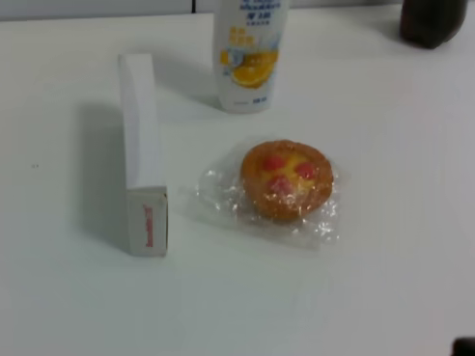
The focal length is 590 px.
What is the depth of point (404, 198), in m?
0.480
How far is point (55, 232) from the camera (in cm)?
46.0
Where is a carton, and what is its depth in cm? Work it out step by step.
Pixel: (141, 149)
Opposite edges: (125, 156), (161, 154)
Size in the image = √((161 - 125)² + (156 - 154)²) = 36 px
True size ≈ 2.6 cm
Distance = focal length × true size / size in the image = 590 × 2.6 / 36 = 42.6 cm
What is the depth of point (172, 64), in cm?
60.1
